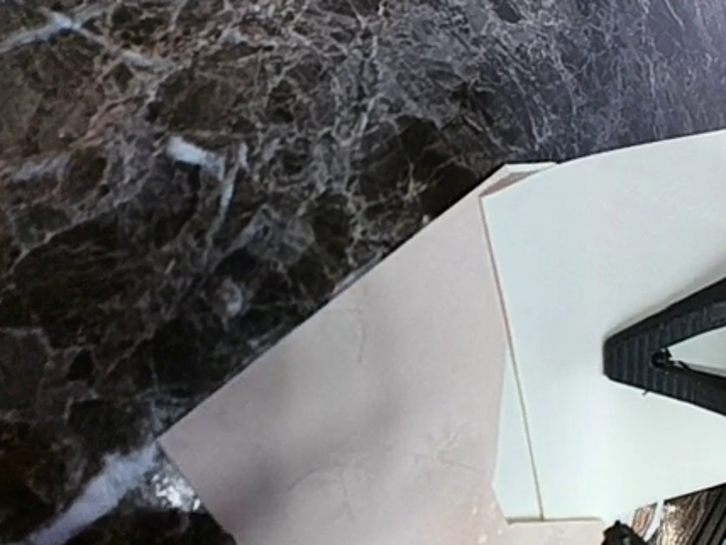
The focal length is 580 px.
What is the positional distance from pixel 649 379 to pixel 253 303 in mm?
133

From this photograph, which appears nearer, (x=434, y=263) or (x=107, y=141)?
(x=107, y=141)

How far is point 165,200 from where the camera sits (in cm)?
9.1

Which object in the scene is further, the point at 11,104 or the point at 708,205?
the point at 708,205

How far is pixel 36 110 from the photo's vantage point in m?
0.076

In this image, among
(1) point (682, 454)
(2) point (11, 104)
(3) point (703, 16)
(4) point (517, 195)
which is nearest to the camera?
(2) point (11, 104)

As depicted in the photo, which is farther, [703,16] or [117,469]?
[703,16]

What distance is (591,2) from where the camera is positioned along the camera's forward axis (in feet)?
0.627

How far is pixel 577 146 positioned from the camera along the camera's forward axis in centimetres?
18.1

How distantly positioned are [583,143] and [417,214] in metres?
0.087

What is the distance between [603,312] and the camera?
17.0cm

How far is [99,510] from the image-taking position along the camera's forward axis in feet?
0.273

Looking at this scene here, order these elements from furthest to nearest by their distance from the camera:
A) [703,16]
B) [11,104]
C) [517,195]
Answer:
[703,16] > [517,195] > [11,104]

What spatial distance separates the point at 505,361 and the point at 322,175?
76 mm

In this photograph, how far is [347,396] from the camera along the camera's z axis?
117 millimetres

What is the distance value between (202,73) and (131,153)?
0.019 m

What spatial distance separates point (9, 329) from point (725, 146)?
0.183m

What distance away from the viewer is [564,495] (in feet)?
0.588

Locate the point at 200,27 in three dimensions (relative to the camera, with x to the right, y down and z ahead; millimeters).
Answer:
(-29, -43, 94)

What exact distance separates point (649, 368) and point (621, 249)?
1.58 inches

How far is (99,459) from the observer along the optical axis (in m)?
0.084

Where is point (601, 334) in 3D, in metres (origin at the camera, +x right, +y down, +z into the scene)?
(0.075, 0.020, 0.172)

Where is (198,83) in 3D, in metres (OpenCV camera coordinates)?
(-0.029, -0.032, 0.094)
